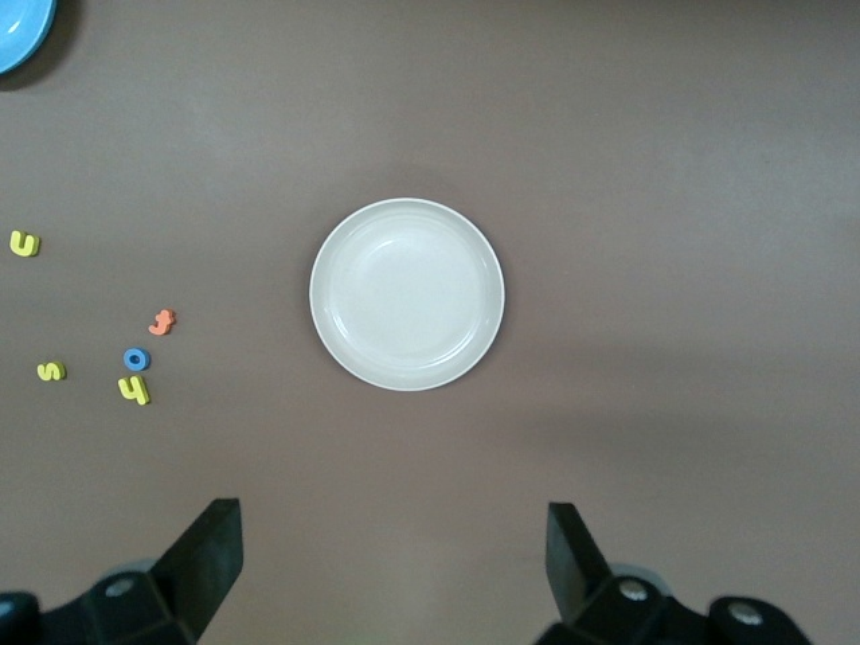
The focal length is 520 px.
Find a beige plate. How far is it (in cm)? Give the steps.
Location: (407, 294)
Endpoints: (309, 294), (504, 294)
Span in the image = 504 - 309 = 195 px
Actual span ~ 20.2 cm
Depth = focal length * actual span / span in the image = 520 * 20.2 / 195 = 53.9 cm
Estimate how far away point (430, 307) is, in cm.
55.6
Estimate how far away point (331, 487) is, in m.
0.604
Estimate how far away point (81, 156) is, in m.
0.541
